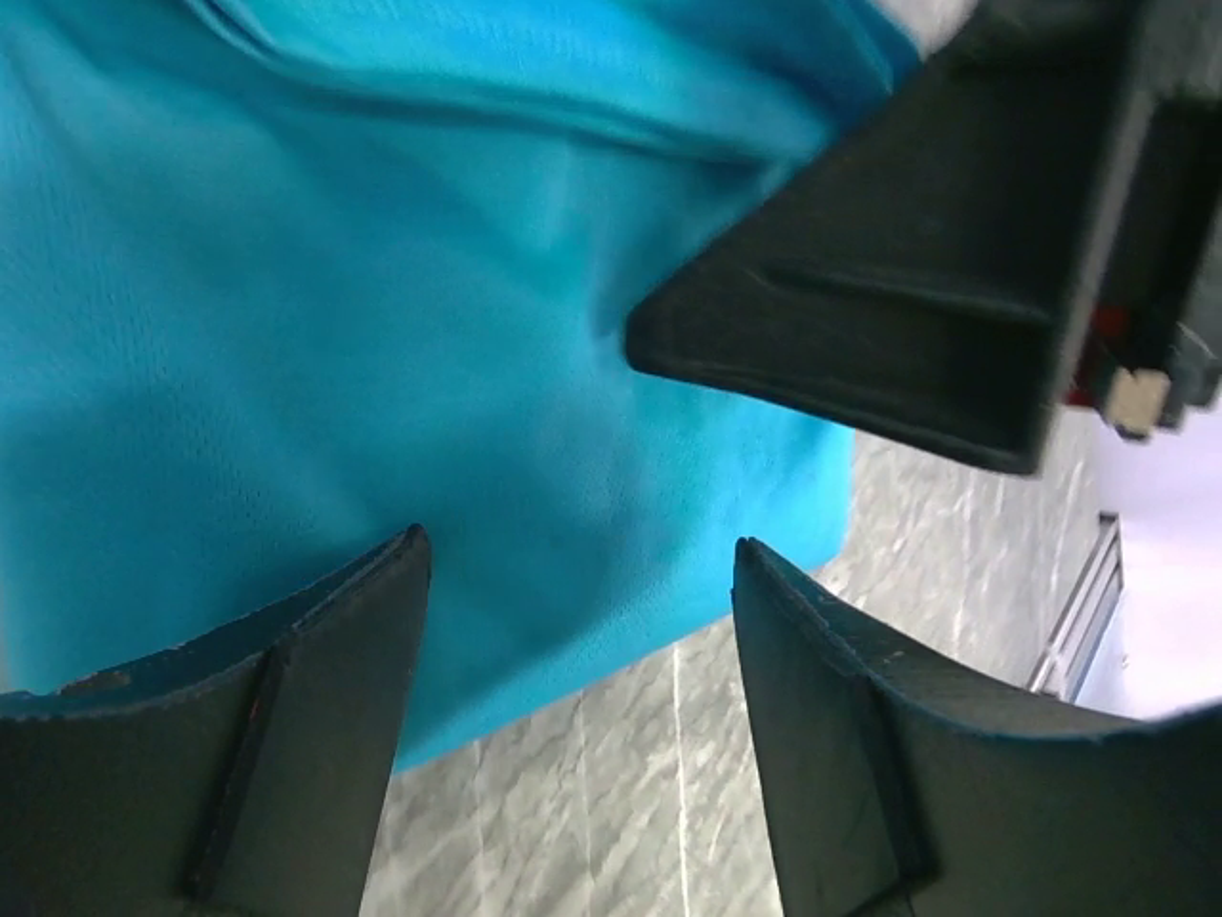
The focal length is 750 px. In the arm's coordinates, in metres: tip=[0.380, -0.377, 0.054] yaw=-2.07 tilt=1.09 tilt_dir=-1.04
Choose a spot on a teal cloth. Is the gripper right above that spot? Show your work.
Teal cloth: at (333, 249)
Where the gripper would land: (498, 539)
Gap right in the picture ~ -0.039 m
Gap up in the picture ~ 0.057 m
Picture right, in the arm's axes = (cos(yaw), sin(yaw)) = (cos(-2.07), sin(-2.07)) = (-0.479, -0.878)
Picture up, in the arm's axes = (-sin(yaw), cos(yaw)) = (0.878, -0.479)
Move = gap right * picture right + gap up * picture up = -0.039 * (-0.479, -0.878) + 0.057 * (0.878, -0.479) = (0.069, 0.007) m
New position = tip + move = (0.380, -0.377) + (0.069, 0.007) = (0.449, -0.370) m
Distance to move = sqrt(0.069**2 + 0.007**2) = 0.069 m
Lined up (within 0.02 m)? 0.069 >= 0.02, so no
